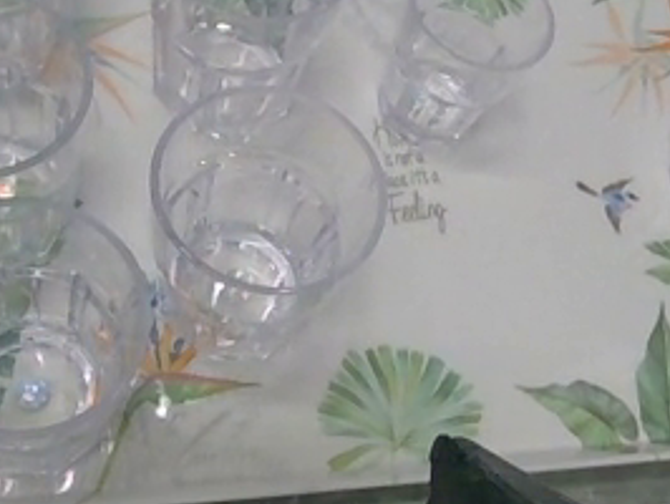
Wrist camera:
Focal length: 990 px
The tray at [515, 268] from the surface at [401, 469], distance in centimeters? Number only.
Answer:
11.5
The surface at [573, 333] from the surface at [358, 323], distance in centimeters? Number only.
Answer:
10.0
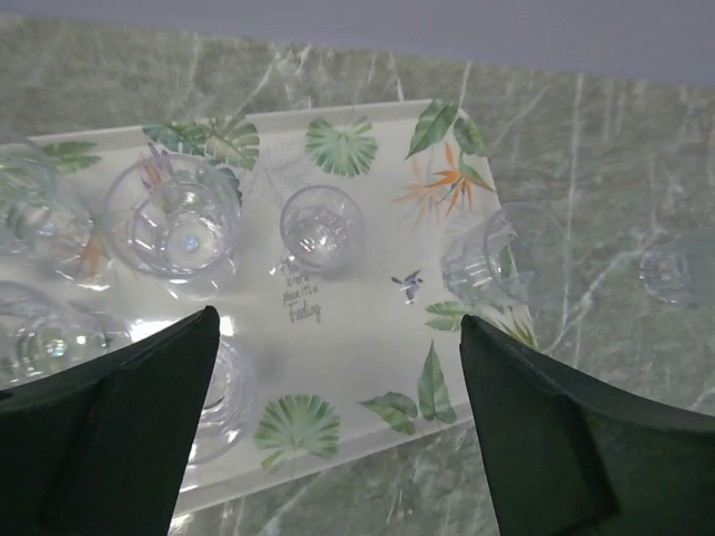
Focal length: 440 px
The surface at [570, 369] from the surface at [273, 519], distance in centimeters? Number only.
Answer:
33.7
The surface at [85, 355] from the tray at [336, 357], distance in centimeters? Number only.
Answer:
19.8
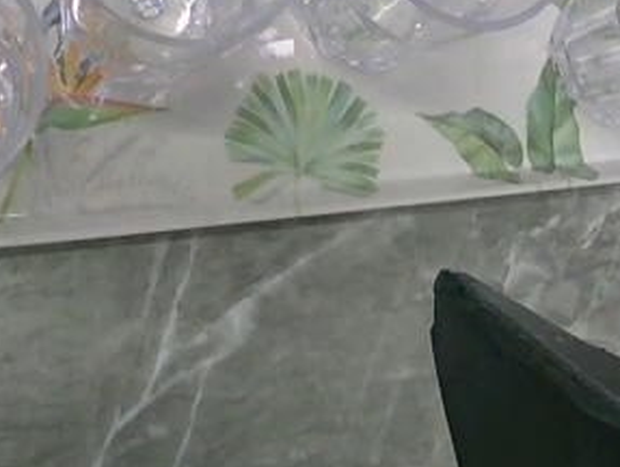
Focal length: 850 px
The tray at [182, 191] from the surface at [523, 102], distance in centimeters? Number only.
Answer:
17.1
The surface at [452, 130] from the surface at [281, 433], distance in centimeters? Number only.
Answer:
15.4
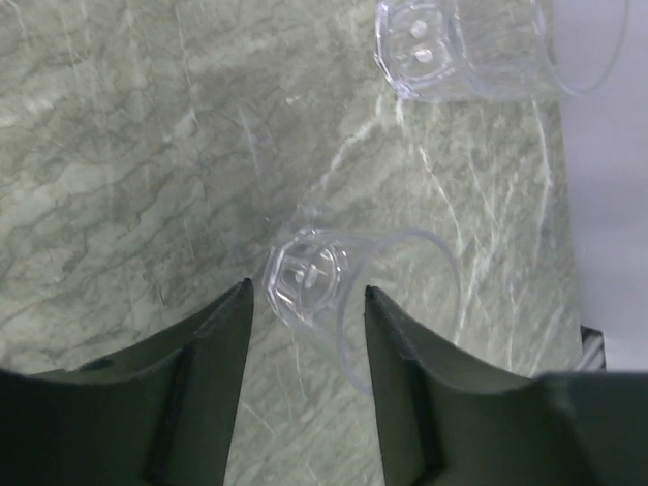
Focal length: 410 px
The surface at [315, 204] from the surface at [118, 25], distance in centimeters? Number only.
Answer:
10.9
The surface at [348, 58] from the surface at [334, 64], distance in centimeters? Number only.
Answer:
1.0
